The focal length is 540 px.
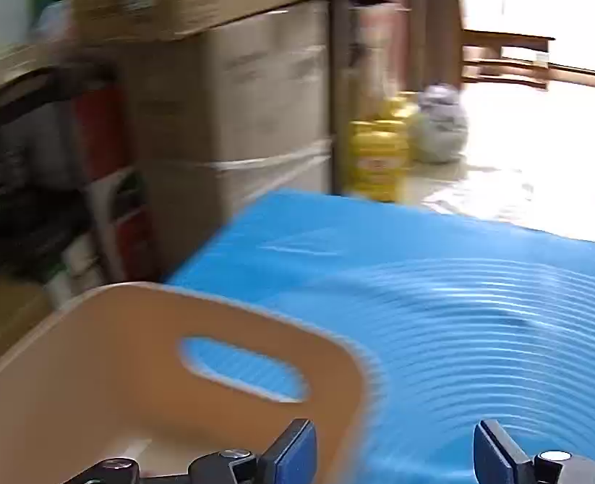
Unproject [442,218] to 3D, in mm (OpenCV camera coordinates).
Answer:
(157, -28, 580)

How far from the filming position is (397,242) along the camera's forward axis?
54.6 centimetres

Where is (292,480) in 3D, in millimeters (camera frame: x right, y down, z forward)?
(-2, 47, 100)

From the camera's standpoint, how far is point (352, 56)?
142.3cm

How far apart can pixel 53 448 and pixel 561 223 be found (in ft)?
4.82

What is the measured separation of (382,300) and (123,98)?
846 mm

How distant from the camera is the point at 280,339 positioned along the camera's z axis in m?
0.28

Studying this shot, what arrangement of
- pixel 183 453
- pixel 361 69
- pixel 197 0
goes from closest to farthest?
pixel 183 453
pixel 197 0
pixel 361 69

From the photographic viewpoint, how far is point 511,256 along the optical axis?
504 mm

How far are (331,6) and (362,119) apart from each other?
47.0cm

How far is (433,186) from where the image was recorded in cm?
165.4

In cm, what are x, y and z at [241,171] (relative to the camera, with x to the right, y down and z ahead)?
(-11.2, -13.8, 106.0)

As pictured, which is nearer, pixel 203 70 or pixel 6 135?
pixel 203 70

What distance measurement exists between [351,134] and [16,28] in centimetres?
98.3

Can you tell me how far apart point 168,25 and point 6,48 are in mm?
366

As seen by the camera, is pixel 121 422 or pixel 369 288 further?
pixel 369 288

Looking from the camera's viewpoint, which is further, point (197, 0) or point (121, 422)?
point (197, 0)

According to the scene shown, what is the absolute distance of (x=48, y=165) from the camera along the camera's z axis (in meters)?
1.10

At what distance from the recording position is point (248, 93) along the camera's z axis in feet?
3.32

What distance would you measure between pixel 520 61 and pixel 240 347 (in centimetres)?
215.6

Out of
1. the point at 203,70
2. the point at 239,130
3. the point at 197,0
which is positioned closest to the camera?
the point at 197,0

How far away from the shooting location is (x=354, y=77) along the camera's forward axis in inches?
58.35

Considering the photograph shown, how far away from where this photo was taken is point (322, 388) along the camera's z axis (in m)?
0.28
